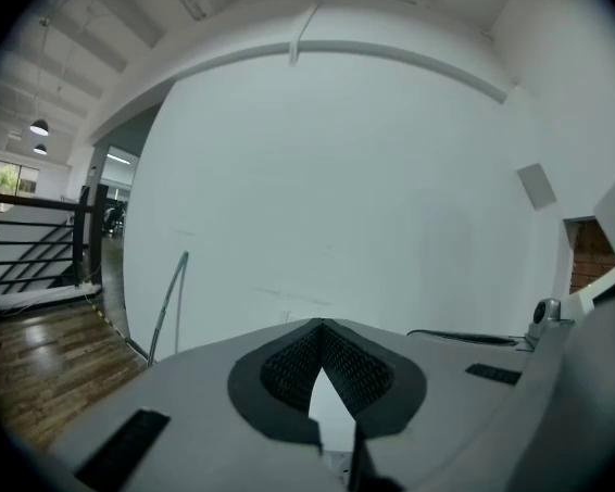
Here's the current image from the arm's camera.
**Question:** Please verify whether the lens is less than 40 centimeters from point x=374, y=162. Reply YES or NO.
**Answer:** NO.

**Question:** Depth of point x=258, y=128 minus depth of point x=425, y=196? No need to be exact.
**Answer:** 10 centimeters.

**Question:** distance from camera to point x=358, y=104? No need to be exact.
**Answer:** 52 centimeters.

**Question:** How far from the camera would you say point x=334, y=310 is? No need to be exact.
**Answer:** 55 centimeters.

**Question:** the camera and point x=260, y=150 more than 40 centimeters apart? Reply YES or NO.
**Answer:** YES.

